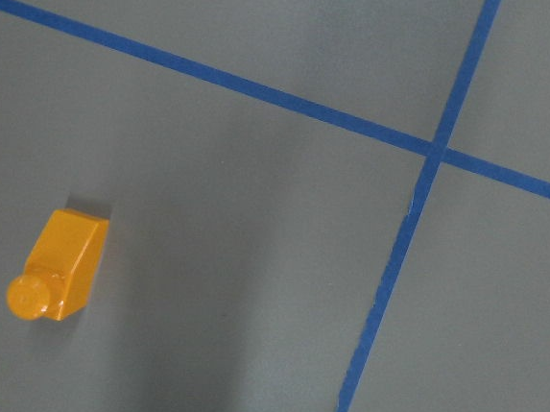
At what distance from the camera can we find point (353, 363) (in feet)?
1.009

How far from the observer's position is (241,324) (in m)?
0.307

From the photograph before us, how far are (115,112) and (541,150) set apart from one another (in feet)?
0.944

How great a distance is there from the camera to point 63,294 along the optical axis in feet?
0.888

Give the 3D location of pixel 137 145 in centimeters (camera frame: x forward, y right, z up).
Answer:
(30.2, -9.4, 4.2)

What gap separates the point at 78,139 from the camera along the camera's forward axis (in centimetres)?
30.2

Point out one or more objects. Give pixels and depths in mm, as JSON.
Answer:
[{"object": "orange trapezoid", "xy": [57, 267], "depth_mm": 272}]

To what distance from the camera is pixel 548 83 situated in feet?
0.970

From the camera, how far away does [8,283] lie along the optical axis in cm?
30.8

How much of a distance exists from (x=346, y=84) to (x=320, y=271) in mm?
128

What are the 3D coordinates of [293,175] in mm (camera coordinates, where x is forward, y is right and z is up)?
(301, 12, 21)

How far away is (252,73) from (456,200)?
161mm

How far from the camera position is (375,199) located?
0.301 m

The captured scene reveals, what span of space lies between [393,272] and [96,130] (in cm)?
22.5

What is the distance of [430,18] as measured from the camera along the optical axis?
0.966 feet
